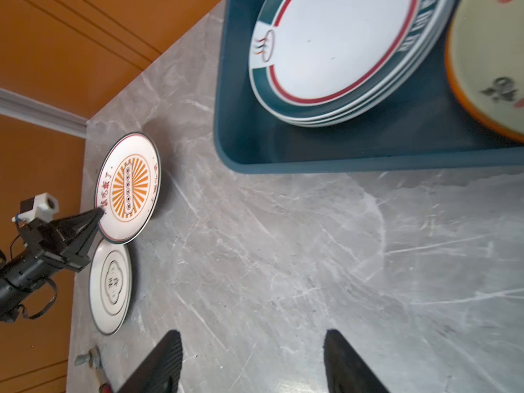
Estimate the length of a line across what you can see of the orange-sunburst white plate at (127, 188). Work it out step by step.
Real span ≈ 17.7 cm
Edges: (119, 243), (136, 133)
Apparent span = √((136 - 119)² + (243 - 133)²) = 111 px
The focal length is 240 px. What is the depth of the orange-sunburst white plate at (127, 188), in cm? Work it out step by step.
Depth = focal length × real span / apparent span = 240 × 17.7 / 111 = 38.3 cm
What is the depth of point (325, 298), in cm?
23.2
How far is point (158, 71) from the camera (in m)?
0.48
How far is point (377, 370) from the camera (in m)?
0.20
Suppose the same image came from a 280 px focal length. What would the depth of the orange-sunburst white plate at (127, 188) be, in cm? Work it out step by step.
Depth = focal length × real span / apparent span = 280 × 17.7 / 111 = 44.6 cm
